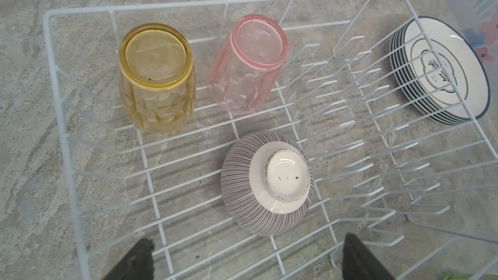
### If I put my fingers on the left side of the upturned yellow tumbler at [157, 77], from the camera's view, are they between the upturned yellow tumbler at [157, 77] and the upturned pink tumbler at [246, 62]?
no

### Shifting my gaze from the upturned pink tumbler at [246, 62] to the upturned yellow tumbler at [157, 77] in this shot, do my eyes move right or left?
left

